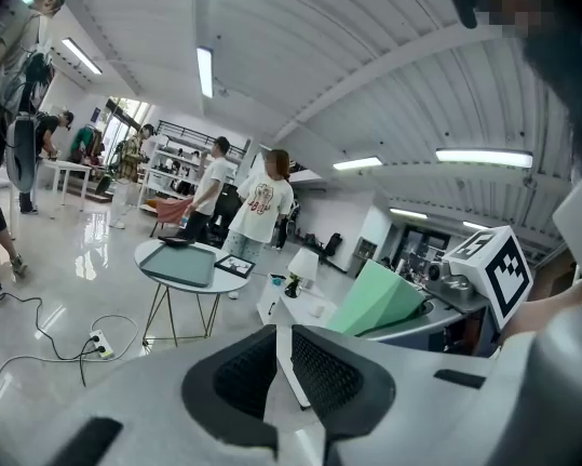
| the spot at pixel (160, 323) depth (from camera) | 83.9 centimeters |
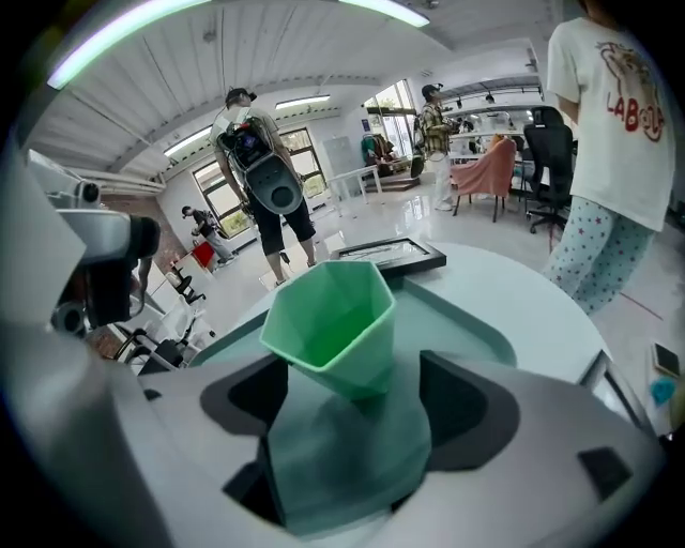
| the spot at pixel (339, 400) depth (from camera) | 11.4 centimeters |
